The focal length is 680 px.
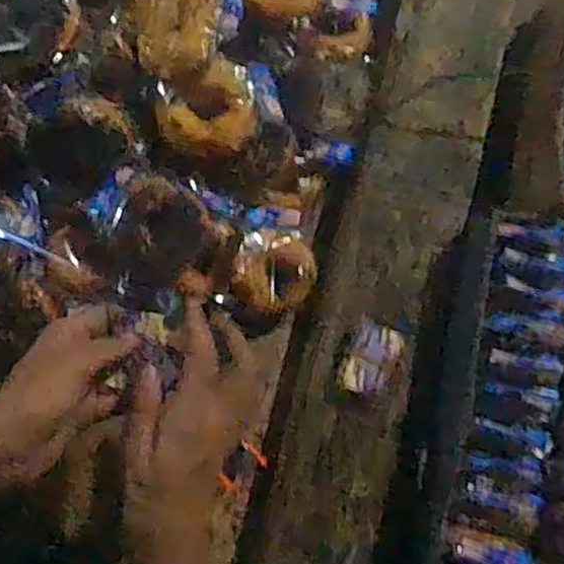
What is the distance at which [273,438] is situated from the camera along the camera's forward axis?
0.657m

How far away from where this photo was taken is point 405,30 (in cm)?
66.0

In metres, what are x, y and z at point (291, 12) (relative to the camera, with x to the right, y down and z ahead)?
(0.010, -0.242, 0.598)

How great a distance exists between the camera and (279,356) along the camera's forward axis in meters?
0.659

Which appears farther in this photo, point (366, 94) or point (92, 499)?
point (366, 94)

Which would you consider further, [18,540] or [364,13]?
[364,13]

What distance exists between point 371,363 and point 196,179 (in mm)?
218

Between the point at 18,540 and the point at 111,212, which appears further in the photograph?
the point at 111,212

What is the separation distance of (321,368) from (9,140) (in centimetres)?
34.1

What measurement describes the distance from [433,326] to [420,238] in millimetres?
78

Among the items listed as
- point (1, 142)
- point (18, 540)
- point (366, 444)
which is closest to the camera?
point (18, 540)

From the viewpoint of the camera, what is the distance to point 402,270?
0.634 m

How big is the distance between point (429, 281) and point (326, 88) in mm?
200

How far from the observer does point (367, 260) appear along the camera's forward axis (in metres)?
0.637

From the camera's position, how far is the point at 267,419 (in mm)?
654

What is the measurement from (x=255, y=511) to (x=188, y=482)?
0.663 ft

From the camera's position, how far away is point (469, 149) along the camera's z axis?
2.148 ft

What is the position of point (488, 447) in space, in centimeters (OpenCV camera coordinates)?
(16.1, 12.9, 60.0)

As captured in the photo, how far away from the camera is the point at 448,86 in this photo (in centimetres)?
65.2

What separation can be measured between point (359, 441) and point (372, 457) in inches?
0.72

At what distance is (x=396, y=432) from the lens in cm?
62.4

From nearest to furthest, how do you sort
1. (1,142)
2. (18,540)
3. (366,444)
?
(18,540) → (1,142) → (366,444)

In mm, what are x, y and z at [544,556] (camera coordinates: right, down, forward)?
(199, 209, 601)
